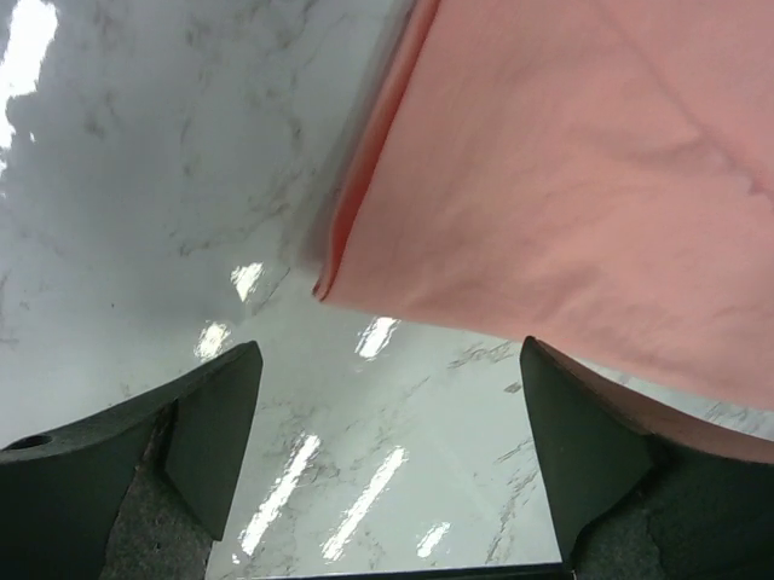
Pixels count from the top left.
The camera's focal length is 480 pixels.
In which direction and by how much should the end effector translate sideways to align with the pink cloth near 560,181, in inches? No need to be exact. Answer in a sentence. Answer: The lateral shift required before the jaws line up with the pink cloth near 560,181 is 3 in right.
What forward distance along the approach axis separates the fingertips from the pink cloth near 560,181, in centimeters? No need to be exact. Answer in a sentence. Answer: Depth-wise, along the approach, the pink cloth near 560,181 lies in front of the fingers by 8 cm.
